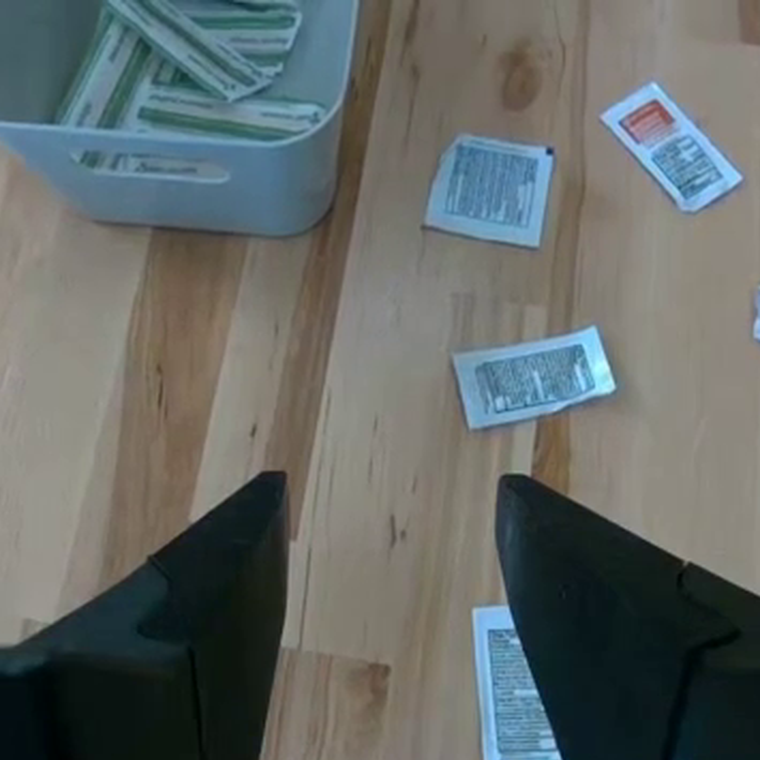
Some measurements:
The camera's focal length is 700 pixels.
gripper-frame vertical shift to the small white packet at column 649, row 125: 0.062 m up
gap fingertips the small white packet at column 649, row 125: 0.278 m
